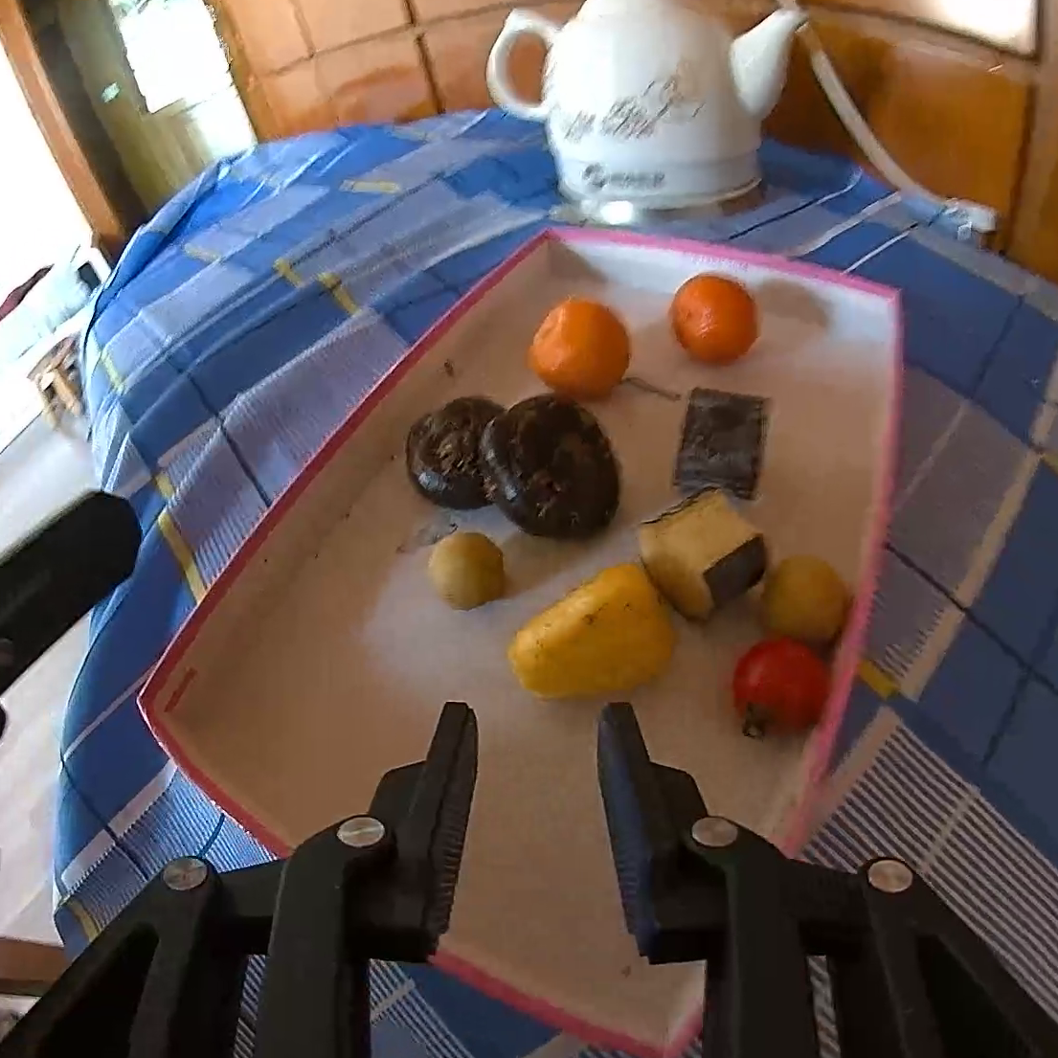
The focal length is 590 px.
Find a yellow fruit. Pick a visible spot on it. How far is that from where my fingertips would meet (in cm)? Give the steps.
Where the fingertips would meet: at (541, 725), depth ≈ 12.9 cm
Yellow fruit: at (604, 639), depth ≈ 15.3 cm
Ahead = object depth - fingertip depth = 15.3 - 12.9 = 2.4 cm
Right of the fingertips ≈ 1.7 cm
Down from the fingertips ≈ -1.7 cm
Distance = √(ahead² + right² + down²) = √(2.4² + 1.7² + (-1.7)²) = 3.4 cm
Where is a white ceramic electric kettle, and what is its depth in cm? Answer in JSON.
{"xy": [652, 107], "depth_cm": 27.1}
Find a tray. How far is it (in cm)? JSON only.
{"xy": [311, 673], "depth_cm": 18.8}
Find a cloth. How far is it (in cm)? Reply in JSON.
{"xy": [1029, 652], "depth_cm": 15.1}
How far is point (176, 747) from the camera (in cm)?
15.3
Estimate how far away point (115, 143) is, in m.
2.377
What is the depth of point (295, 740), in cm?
17.5
